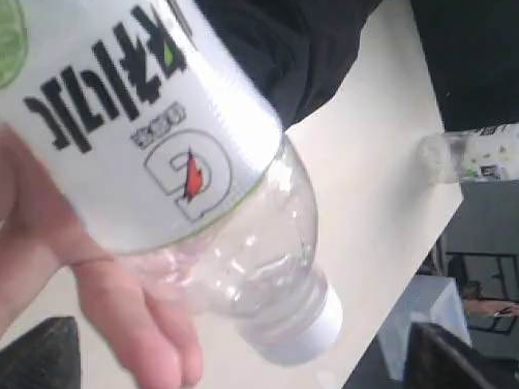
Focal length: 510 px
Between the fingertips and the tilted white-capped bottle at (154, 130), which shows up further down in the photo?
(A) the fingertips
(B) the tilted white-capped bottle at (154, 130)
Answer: A
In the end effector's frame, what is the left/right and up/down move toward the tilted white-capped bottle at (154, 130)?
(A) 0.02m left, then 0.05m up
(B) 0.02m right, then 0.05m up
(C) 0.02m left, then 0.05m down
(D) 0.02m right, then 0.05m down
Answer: A
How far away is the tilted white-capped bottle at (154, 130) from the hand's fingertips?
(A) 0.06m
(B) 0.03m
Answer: A
